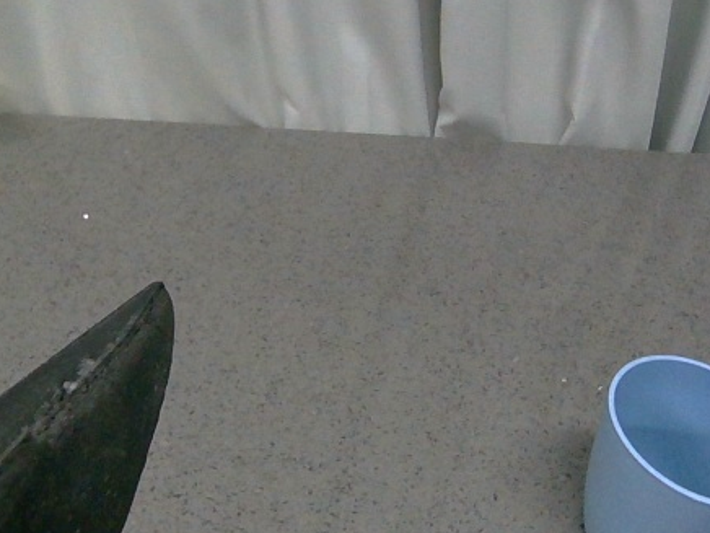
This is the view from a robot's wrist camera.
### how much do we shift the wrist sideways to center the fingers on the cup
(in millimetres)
110 to the right

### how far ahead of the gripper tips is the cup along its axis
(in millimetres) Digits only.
86

